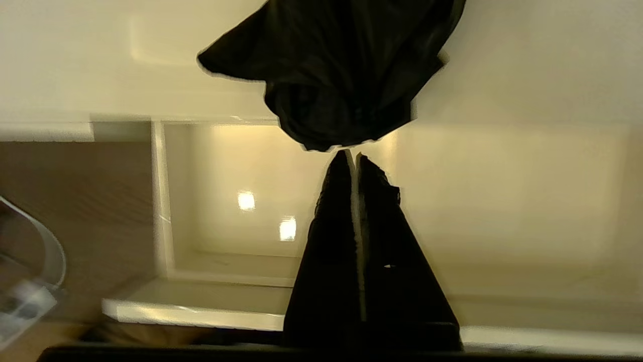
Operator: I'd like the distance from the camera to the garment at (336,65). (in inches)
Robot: about 7.1 in
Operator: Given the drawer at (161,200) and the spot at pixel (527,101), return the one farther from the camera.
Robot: the drawer at (161,200)
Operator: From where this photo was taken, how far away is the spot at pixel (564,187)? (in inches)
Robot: about 15.3 in
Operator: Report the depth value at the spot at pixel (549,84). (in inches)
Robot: about 10.1 in
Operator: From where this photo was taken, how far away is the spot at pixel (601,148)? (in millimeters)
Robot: about 379 mm
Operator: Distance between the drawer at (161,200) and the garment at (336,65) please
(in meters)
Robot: about 0.289 m
